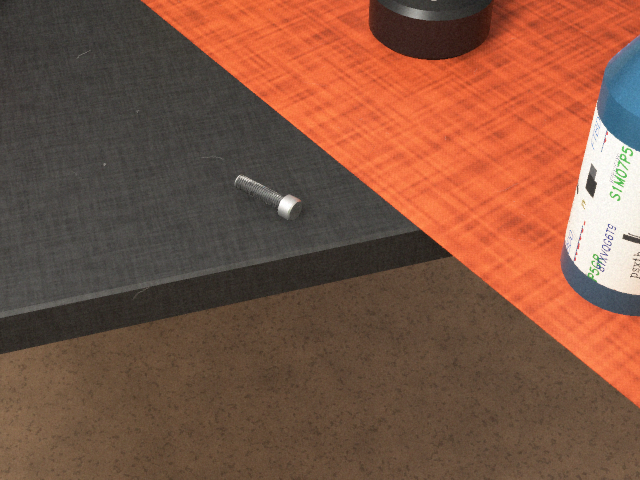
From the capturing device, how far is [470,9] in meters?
0.63

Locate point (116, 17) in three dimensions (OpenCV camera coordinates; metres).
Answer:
(-0.133, -0.145, 0.684)

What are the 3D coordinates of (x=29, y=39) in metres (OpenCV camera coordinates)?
(-0.185, -0.127, 0.665)

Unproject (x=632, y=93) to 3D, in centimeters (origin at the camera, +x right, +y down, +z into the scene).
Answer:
(12.9, -6.0, 43.1)

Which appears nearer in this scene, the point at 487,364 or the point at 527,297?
the point at 527,297

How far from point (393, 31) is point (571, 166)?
0.469 feet

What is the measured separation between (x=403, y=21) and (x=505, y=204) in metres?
0.14

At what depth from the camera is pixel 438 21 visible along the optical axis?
0.63 meters

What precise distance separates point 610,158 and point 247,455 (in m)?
0.97

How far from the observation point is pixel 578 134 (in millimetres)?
600

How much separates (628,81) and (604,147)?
3.3 cm

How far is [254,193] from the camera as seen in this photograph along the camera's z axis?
0.55 metres

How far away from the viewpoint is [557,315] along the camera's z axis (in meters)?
0.50

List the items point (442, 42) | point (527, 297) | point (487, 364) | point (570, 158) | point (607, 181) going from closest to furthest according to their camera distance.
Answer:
point (607, 181) < point (527, 297) < point (570, 158) < point (442, 42) < point (487, 364)

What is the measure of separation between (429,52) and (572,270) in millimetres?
195

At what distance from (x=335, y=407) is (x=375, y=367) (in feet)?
0.29

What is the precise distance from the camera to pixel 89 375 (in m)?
1.44

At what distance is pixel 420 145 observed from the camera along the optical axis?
1.942 feet

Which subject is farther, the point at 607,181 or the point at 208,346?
the point at 208,346

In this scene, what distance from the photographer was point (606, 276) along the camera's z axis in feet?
1.61

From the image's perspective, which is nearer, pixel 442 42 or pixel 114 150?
pixel 114 150

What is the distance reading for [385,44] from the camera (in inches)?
25.76

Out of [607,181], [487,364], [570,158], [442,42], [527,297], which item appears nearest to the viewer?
[607,181]
